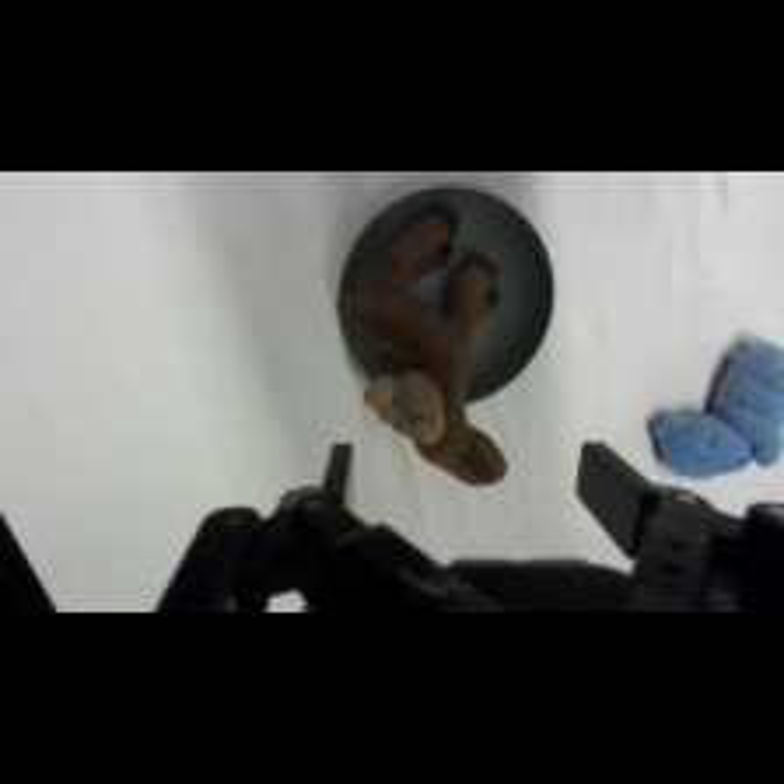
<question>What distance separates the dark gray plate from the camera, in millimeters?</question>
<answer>382</answer>
